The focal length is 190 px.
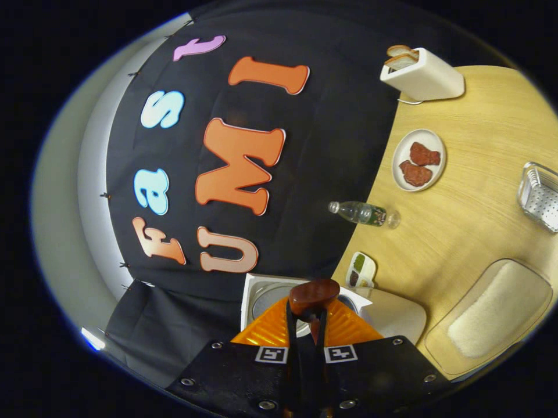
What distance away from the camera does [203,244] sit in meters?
0.86

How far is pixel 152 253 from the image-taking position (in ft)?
3.00

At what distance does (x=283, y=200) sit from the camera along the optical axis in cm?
74.8

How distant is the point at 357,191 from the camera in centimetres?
71.4

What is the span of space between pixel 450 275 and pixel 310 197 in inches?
23.27

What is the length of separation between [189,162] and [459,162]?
34.92 inches

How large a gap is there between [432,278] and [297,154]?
2.043ft

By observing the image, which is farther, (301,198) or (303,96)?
(301,198)

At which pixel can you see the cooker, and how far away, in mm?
(259,299), 423 mm

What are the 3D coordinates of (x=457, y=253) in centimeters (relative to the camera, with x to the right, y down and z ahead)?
(35.1, 10.1, 23.0)

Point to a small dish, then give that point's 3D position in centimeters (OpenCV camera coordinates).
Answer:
(361, 270), at (28.6, 24.7, 57.7)

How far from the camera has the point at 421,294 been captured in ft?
0.97

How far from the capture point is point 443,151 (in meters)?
0.29

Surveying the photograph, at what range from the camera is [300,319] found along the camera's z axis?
10.8cm

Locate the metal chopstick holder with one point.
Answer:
[543,194]

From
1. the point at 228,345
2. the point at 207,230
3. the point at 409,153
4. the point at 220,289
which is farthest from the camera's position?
the point at 220,289

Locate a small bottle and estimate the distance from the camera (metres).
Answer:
(363, 213), 0.445 metres

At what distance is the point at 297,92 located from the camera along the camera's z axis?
56.3cm

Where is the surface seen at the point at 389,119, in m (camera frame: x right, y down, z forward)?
(0.429, -0.419, 0.574)

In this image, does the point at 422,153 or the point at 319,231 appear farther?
the point at 319,231

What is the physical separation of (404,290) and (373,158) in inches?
22.18
